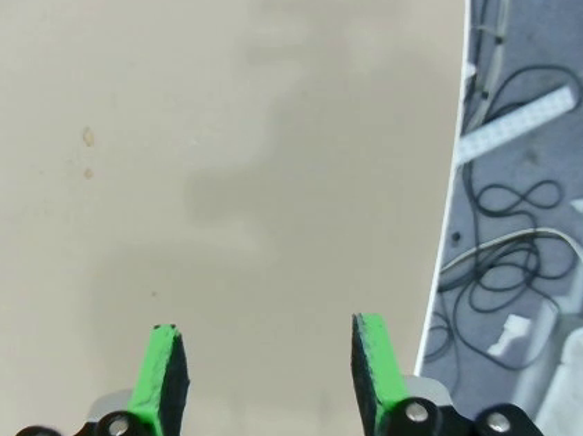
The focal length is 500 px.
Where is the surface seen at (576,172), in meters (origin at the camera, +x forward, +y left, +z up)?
(1.251, -0.802, 0.132)

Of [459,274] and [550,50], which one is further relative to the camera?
[459,274]

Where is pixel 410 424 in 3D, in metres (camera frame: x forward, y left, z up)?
(0.098, -0.026, -0.043)

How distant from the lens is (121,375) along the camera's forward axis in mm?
333

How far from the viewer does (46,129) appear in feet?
0.90

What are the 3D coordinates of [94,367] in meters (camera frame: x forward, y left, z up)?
(0.329, 0.140, -0.107)

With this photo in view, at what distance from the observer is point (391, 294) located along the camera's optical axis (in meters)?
0.33

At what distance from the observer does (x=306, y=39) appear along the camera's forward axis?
0.27m

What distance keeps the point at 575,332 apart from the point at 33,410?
1560mm

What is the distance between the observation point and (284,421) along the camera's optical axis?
0.36 m

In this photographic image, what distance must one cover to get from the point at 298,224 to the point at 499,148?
42.24 inches

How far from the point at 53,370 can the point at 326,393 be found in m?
0.20

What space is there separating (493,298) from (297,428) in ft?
3.78

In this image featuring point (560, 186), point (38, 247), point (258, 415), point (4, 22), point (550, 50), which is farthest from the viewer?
point (560, 186)

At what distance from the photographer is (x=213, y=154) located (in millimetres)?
287

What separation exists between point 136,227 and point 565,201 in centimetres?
131.1

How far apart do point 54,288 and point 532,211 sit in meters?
1.28

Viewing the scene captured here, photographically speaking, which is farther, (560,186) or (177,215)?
(560,186)

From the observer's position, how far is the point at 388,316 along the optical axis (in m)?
0.33

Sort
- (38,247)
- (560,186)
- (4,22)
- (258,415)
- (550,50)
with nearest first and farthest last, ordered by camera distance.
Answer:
(4,22)
(38,247)
(258,415)
(550,50)
(560,186)

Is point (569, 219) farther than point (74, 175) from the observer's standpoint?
Yes

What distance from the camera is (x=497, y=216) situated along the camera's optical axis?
1.28 meters

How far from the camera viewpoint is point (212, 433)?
357mm
